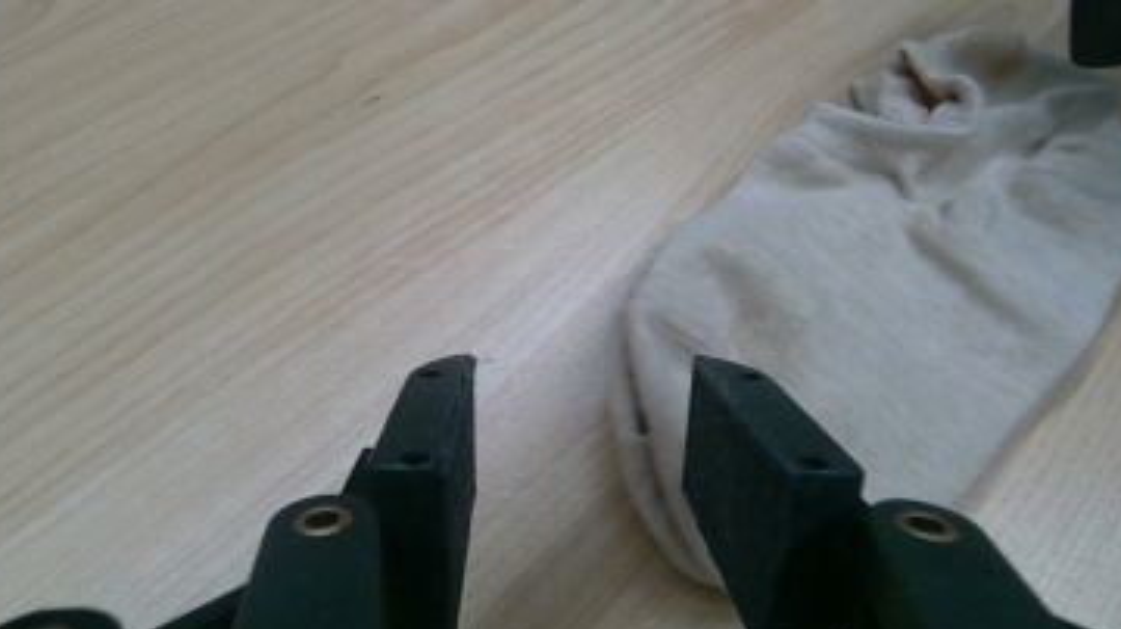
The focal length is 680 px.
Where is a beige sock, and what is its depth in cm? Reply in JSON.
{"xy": [898, 269], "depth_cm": 16.3}
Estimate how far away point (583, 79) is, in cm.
20.6
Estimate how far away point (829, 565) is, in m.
0.07
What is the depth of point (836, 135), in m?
0.18
